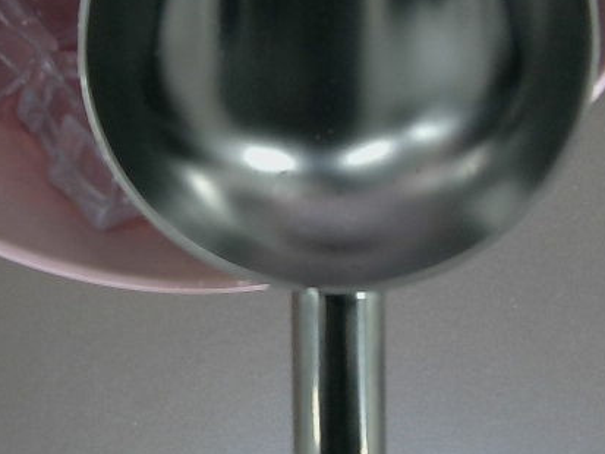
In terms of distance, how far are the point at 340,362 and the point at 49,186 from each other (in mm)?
86

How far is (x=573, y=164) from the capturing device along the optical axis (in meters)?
0.26

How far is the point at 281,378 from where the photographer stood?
0.903ft

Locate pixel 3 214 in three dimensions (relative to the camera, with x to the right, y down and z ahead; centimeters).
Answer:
(-6.4, -0.3, 14.3)

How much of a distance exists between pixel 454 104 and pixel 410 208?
0.78 inches

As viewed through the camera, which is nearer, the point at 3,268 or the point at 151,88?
the point at 151,88

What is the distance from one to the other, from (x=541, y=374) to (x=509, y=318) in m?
0.03

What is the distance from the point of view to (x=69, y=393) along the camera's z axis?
10.34 inches

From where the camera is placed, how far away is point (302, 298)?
0.12 metres

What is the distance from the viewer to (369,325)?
0.12 meters

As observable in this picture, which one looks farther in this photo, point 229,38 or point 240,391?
point 240,391

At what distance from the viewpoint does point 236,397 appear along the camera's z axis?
10.84 inches

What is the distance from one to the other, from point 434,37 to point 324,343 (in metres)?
0.06

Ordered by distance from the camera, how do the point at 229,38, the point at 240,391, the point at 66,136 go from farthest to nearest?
1. the point at 240,391
2. the point at 66,136
3. the point at 229,38

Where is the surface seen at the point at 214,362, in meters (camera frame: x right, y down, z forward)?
(-0.034, 0.053, 0.268)

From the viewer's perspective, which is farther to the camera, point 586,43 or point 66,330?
point 66,330

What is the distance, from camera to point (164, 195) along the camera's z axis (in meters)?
0.12

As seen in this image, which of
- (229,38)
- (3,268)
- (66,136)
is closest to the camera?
(229,38)

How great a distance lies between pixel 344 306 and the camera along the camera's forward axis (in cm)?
11.3

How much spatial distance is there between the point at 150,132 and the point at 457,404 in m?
0.22

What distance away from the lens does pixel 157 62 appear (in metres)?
0.12

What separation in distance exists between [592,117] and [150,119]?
0.19 meters

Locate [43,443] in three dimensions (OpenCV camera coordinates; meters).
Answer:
(-0.102, 0.085, 0.269)
